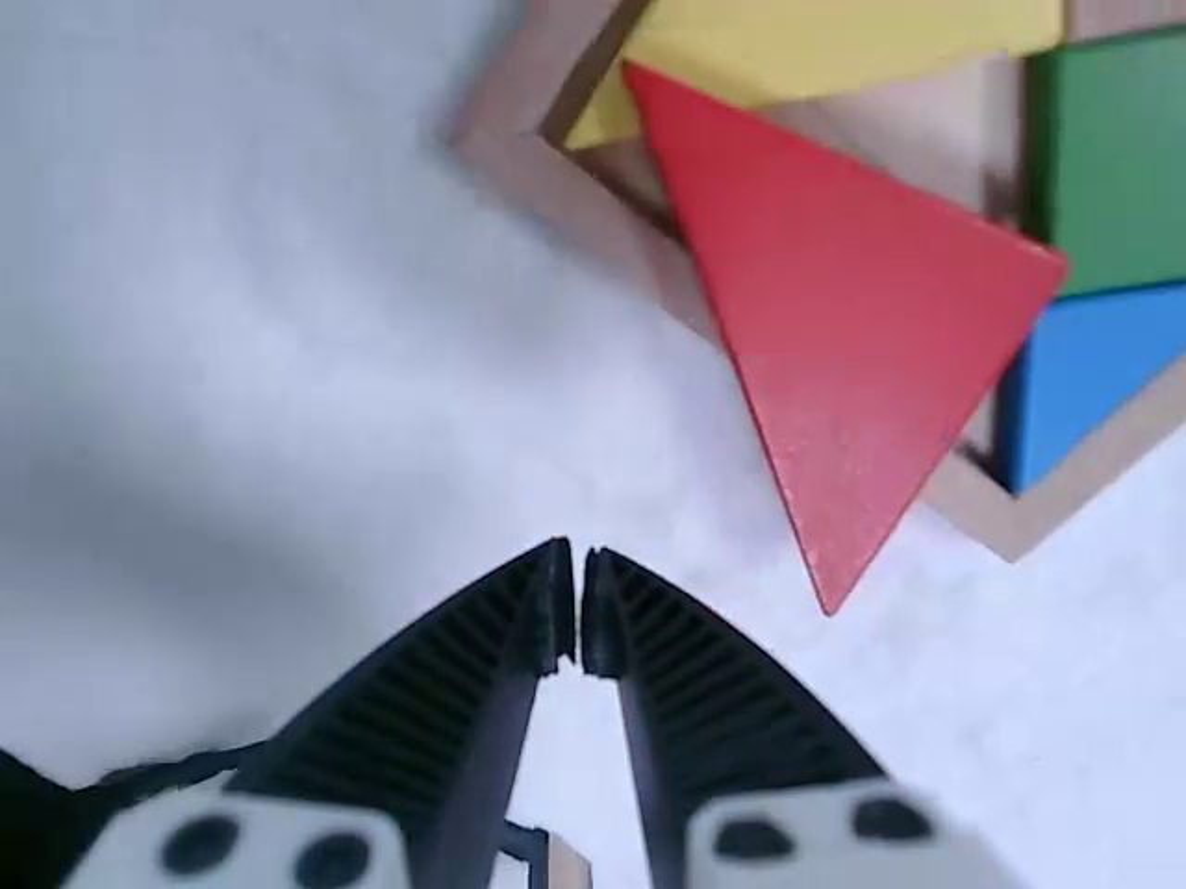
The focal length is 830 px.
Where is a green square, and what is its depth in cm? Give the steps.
Pixel: (1105, 149)
Edges: (1106, 41), (1106, 287)
Span in the image = 287 − 41 = 246 px
Actual span ≈ 3.5 cm
Depth = focal length × actual span / span in the image = 830 × 3.5 / 246 = 11.8 cm
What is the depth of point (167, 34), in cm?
12.9
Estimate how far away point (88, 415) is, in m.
0.155
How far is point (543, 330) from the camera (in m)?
0.144
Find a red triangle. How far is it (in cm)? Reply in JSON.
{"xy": [875, 306], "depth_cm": 12.5}
